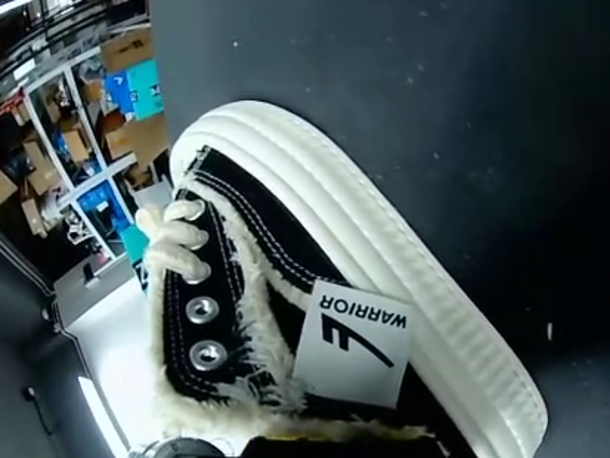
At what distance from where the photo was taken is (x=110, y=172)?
2.497 meters

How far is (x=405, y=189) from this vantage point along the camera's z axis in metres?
0.107

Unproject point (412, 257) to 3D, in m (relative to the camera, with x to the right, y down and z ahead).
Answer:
(0.039, 0.010, 0.107)

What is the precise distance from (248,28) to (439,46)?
112mm

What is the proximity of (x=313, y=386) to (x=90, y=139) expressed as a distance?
2.854 m

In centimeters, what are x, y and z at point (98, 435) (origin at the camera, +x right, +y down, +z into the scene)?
(-243.4, 209.9, 232.6)

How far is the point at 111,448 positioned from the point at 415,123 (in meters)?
3.913

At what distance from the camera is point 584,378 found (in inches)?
2.40

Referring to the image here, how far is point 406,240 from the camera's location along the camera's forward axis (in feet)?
0.366

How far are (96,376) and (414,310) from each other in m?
4.155

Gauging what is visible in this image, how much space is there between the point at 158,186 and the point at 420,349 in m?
2.282

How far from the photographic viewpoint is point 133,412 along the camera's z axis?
2662mm

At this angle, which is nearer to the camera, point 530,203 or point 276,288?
point 530,203

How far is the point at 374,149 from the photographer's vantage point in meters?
0.111

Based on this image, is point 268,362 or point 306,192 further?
point 306,192

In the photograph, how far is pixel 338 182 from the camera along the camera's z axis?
11.9 centimetres

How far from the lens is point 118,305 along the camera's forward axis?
132.65 inches

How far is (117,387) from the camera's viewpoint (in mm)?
2812

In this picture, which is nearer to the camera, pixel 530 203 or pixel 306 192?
pixel 530 203

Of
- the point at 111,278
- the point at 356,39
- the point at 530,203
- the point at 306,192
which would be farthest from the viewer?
the point at 111,278

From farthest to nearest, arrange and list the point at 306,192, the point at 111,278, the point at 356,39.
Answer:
the point at 111,278 > the point at 306,192 > the point at 356,39

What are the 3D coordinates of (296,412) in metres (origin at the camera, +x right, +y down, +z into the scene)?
(-0.004, 0.055, 0.082)

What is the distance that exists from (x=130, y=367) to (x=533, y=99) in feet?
12.897
